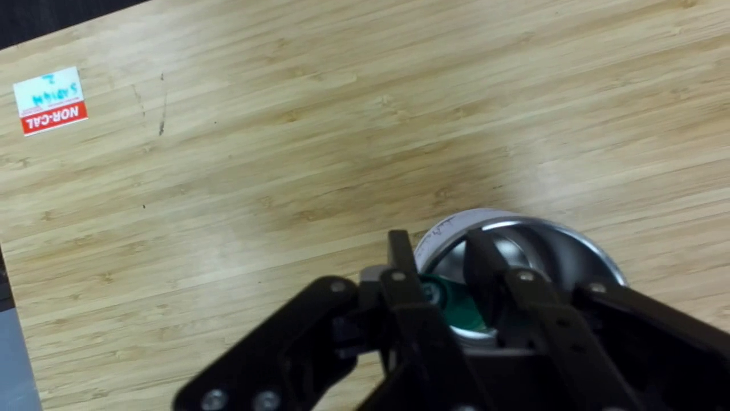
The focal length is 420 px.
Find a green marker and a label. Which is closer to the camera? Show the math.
Green marker: pixel (462, 310), depth ≈ 16.2 cm
Label: pixel (51, 103), depth ≈ 28.1 cm
Comparison: 16.2 < 28.1
Closer to the camera: green marker
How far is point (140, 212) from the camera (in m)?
0.275
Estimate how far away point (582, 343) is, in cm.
9.1
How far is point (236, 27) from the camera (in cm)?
26.4
